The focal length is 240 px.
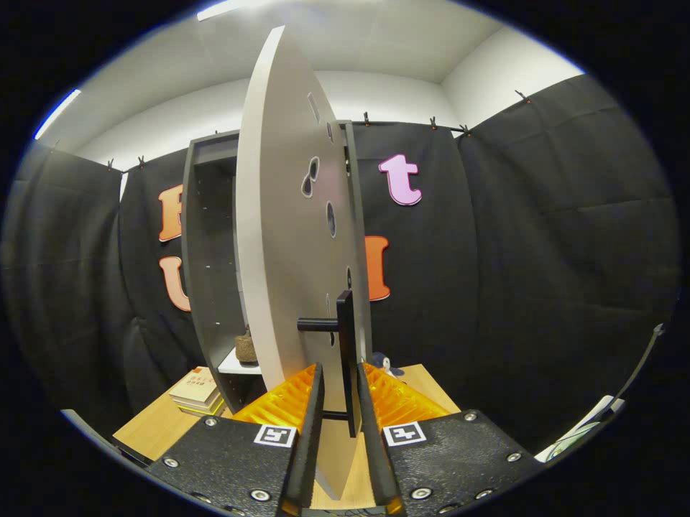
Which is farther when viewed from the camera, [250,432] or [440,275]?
[440,275]

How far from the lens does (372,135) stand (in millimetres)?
1044

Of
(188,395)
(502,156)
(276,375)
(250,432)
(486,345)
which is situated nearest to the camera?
(250,432)

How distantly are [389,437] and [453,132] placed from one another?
1.527m

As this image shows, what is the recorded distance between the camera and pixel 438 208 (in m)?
1.045

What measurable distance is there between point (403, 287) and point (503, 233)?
21.83 inches

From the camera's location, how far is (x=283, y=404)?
9.1 centimetres

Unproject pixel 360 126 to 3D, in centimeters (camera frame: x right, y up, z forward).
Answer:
(8.6, 79.2, 104.2)

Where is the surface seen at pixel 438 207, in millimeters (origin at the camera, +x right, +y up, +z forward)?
(445, 281, 1045)

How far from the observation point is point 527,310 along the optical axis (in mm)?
742

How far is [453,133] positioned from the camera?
1.094 m

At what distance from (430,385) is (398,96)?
6.031 feet

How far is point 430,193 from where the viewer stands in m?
1.047

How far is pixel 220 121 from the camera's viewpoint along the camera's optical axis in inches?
41.24

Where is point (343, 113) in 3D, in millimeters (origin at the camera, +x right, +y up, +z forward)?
(2, 981, 1141)

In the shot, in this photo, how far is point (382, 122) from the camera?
1.050 m

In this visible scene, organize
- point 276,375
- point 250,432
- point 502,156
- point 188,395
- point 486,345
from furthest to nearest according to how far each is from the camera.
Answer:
point 486,345 > point 502,156 > point 188,395 > point 276,375 > point 250,432

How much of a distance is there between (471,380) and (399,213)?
112.0cm

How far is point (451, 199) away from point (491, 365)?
3.218 ft

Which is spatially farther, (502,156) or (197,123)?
(197,123)

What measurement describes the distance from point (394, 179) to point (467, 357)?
3.644 ft

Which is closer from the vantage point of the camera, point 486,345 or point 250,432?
point 250,432

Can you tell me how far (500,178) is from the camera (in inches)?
33.63
